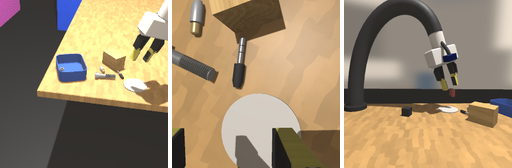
the bolt near x=181, y=60 depth (from camera): 22 centimeters
camera-to-coaster near x=255, y=128 distance: 21 centimeters
the plug near x=239, y=66 camera distance: 21 centimeters
3D distance between the bolt near x=181, y=60 and the coaster near x=255, y=128: 12 centimeters
dist the plug near x=239, y=66 to point x=250, y=40: 3 centimeters
more distant: point x=262, y=13 or point x=192, y=60: Point x=192, y=60
point x=221, y=61 / point x=192, y=60 distance: 3 centimeters
